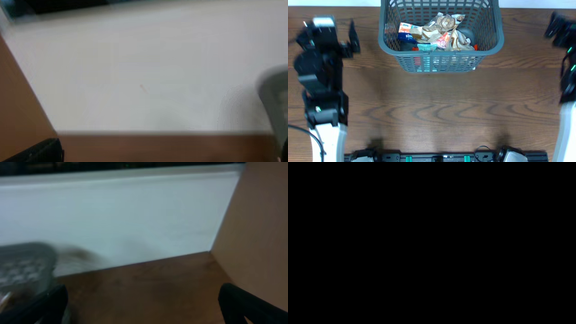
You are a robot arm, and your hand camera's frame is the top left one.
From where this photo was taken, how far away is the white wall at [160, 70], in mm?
543 mm from the camera.
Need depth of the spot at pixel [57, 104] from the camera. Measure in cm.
69 cm from the camera.
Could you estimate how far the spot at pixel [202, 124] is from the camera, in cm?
Roughly 60 cm from the viewpoint.
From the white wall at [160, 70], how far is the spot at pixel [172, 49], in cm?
7 cm
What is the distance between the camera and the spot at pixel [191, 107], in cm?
Roughly 58 cm.
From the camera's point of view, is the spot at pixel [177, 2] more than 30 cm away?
Yes
